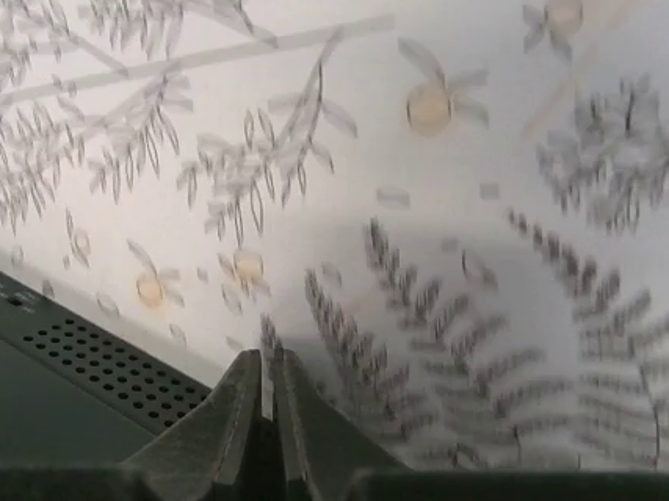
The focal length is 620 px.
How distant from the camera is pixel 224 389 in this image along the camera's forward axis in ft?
0.367

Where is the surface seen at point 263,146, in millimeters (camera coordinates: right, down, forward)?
(-16, -24, 141)

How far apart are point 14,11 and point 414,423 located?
0.150m

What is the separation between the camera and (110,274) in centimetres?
16.9

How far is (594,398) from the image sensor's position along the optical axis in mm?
124

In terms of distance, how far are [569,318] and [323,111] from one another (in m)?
0.065

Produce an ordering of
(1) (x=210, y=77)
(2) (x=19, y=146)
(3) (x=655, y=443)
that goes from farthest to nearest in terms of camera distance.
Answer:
(2) (x=19, y=146)
(1) (x=210, y=77)
(3) (x=655, y=443)

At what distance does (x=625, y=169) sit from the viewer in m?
0.114

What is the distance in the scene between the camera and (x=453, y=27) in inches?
4.73

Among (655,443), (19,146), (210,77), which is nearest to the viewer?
(655,443)

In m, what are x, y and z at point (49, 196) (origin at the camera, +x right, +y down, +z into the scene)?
(-0.083, -0.016, 0.172)

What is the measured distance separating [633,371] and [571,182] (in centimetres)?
3.8

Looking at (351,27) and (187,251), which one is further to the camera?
(187,251)

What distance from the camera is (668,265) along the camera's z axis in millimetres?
114

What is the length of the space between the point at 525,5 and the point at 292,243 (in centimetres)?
6.7

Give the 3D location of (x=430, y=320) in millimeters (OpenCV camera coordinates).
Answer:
(20, 15, 134)

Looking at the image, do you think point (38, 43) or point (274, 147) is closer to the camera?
point (274, 147)

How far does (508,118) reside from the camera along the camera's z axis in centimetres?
12.0

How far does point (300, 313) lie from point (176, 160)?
49 mm

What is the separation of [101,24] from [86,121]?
0.025m

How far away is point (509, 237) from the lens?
12.4 centimetres

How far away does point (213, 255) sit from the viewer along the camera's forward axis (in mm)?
153

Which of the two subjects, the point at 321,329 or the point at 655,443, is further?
the point at 321,329
